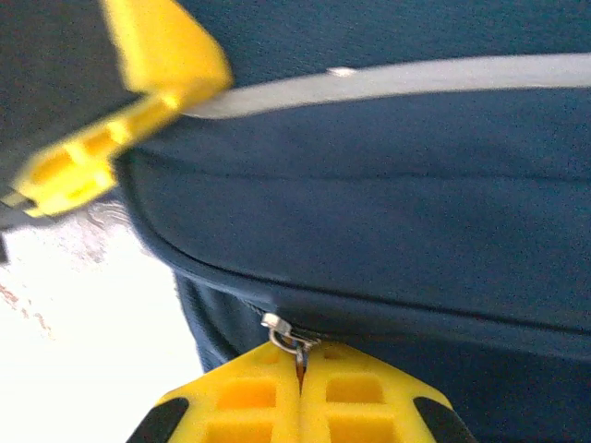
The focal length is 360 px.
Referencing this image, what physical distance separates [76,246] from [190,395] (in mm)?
234

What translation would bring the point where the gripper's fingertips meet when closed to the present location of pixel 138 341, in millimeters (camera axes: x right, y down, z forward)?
(-106, 44, 146)

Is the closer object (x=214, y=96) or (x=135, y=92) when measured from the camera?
(x=135, y=92)

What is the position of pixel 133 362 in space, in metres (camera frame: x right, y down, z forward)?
(-0.109, 0.094, 0.240)

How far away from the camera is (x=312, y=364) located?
0.076 metres

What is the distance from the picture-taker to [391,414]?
0.059 meters

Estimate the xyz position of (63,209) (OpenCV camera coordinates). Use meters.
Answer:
(-0.067, -0.003, 0.103)

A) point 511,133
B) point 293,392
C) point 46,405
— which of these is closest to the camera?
point 293,392

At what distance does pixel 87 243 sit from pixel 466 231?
0.824 feet

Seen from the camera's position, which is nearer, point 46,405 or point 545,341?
point 545,341

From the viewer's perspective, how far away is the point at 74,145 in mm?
75

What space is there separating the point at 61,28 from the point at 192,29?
31mm

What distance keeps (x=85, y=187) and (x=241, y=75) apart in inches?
2.11

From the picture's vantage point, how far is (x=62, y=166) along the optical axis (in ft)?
0.262

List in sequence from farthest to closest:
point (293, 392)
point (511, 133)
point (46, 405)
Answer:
point (46, 405) → point (511, 133) → point (293, 392)

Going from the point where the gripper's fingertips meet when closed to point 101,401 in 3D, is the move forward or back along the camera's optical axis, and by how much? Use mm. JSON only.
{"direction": "forward", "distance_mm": 151}

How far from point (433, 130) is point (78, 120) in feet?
0.258

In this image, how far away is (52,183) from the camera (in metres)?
0.082

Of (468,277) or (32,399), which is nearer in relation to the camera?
(468,277)

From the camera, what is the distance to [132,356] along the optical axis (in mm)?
240

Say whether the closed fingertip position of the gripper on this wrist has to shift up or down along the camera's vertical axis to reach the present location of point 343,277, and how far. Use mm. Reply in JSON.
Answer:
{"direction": "up", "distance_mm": 22}

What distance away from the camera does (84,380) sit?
0.249 m

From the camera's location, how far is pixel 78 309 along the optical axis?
0.252 metres

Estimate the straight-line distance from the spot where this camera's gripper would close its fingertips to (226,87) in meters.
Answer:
0.076

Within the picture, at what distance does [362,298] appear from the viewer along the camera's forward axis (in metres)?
0.085

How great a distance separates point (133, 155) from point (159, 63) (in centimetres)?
3.1

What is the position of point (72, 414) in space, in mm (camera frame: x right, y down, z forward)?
(-157, 135, 250)
